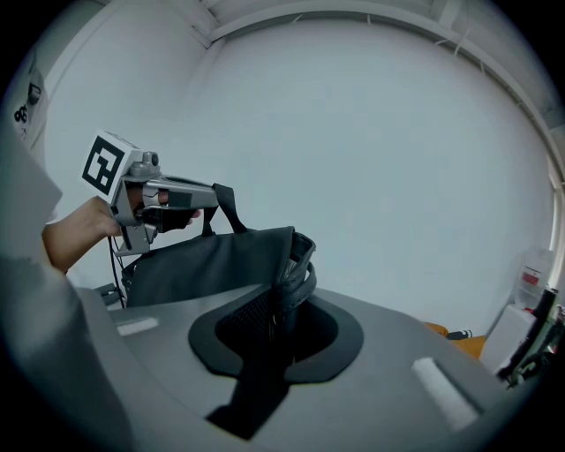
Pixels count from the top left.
The range from the camera to the surface at (380, 184) is 467 mm.
Out of the surface at (270, 99) and the surface at (379, 253), closest to the camera is the surface at (379, 253).
The surface at (270, 99) and the surface at (250, 226) sit about 698 mm from each other.
A straight line from the surface at (318, 252) to the surface at (379, 253) would be 266 mm long.
The surface at (228, 126) sits 644 mm from the camera.
